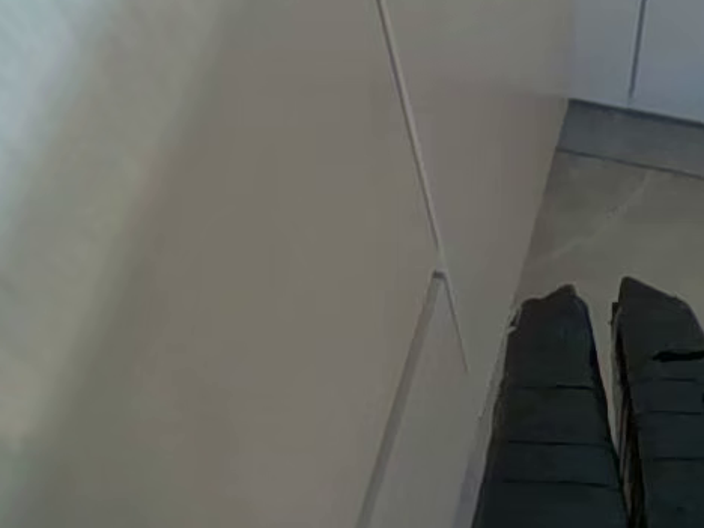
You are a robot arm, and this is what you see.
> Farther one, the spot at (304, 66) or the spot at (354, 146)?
the spot at (354, 146)
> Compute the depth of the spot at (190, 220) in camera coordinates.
26.6 cm
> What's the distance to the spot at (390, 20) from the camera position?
38.8 cm
